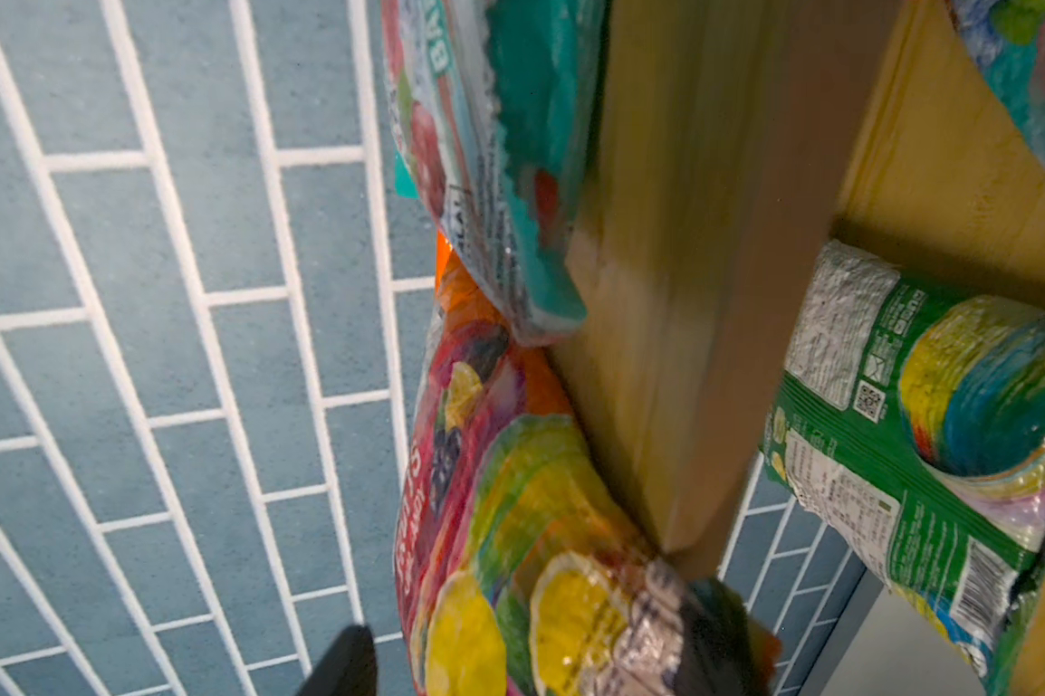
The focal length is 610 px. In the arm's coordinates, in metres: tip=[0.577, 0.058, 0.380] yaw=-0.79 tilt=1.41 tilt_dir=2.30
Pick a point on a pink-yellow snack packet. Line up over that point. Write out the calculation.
Pink-yellow snack packet: at (508, 580)
Going straight down, the gripper lands at: (608, 637)
Offset right in the image ≈ -0.023 m
Offset up in the image ≈ -0.010 m, ignoring height (the point only appears above the landing spot because of the viewpoint)
Image right, in the arm's axes = (cos(yaw), sin(yaw)) = (cos(-0.79), sin(-0.79)) = (0.704, -0.710)
Image up, in the arm's axes = (-sin(yaw), cos(yaw)) = (0.710, 0.704)
Move = offset right × image right + offset up × image up = -0.023 × (0.704, -0.710) + (-0.010) × (0.710, 0.704) = (-0.023, 0.009) m
New position = tip + move = (0.577, 0.058) + (-0.023, 0.009) = (0.554, 0.067) m
Distance to move = √((-0.023)² + 0.009²) = 0.025 m
Lined up to begin with (within 0.02 m)? 0.025 ≥ 0.02, so no
